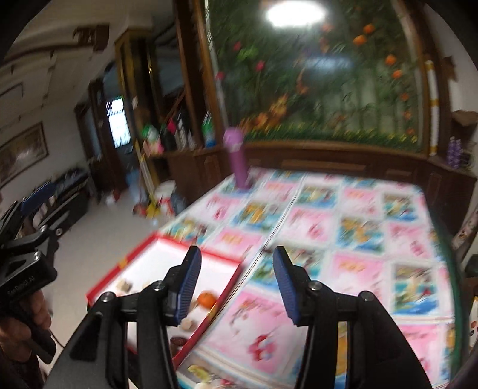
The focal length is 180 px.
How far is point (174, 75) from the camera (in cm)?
375.4
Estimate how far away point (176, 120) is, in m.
1.792
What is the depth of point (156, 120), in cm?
196.7
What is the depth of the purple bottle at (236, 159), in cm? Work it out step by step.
Actual size ≈ 22.4 cm
Opposite edges: (231, 127), (241, 188)
Size in the image = √((241 - 231)² + (188 - 127)²) = 62 px
Distance from the camera = focal length · actual size / size in the image = 180 · 22.4 / 62 = 65.0 cm
